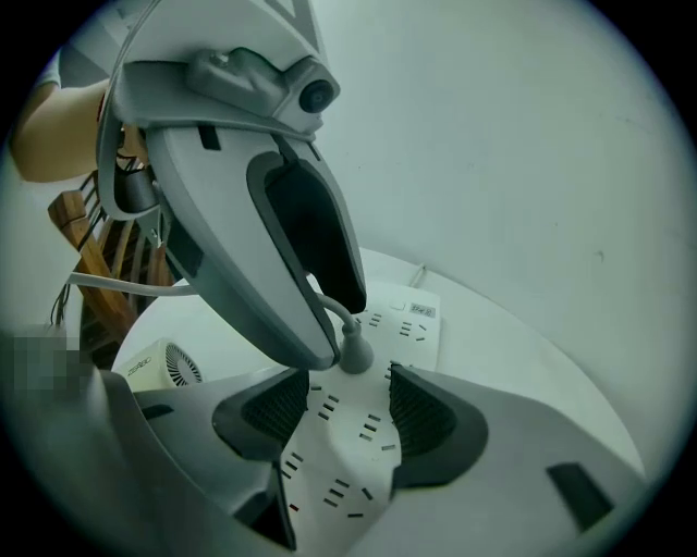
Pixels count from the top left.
farther one between the spot at pixel [377, 304] and the spot at pixel [285, 140]: the spot at pixel [377, 304]
measured distance the strip located at [418, 322] to the spot at pixel [377, 304]: 3.7 cm
depth to the strip located at [418, 322]: 11.6 cm
the spot at pixel [340, 181] distance from viewpoint: 45.2 cm
the spot at pixel [485, 281]–the spot at pixel [377, 324] distance: 20.7 cm
the spot at pixel [485, 281] vs the spot at pixel [419, 174] nearer camera: the spot at pixel [485, 281]
